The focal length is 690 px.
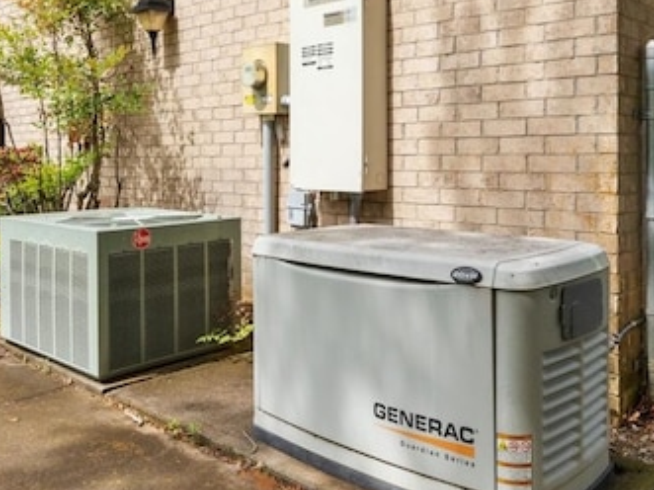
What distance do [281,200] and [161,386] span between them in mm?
1487

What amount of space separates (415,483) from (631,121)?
6.22ft

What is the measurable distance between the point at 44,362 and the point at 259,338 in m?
2.10

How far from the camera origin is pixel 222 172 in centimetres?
520

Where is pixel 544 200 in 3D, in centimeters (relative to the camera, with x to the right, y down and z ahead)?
(105, -22, 324)

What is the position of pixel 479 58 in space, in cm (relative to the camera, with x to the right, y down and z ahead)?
(78, -95, 342)

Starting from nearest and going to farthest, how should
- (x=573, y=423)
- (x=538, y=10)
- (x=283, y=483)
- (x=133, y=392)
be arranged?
(x=573, y=423) → (x=283, y=483) → (x=538, y=10) → (x=133, y=392)

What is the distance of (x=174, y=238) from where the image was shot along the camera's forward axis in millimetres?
4066

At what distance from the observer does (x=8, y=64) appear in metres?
6.03

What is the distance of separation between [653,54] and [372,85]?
57.8 inches

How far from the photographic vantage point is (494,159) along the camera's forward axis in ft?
11.2

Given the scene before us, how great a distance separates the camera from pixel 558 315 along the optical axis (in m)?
2.09

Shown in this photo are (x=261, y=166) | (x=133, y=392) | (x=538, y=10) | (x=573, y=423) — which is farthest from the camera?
(x=261, y=166)

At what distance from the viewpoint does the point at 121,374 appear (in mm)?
3960

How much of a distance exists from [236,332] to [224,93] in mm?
1806

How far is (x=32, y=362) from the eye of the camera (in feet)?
14.6

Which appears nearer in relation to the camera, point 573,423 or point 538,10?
point 573,423

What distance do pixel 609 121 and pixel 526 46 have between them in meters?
0.57

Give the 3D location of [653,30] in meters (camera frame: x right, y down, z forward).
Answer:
(1.61, -1.05, 3.21)

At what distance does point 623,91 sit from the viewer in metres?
2.99

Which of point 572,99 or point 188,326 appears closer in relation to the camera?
point 572,99

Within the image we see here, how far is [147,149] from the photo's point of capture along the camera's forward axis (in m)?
5.87

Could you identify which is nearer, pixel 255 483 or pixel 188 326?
pixel 255 483
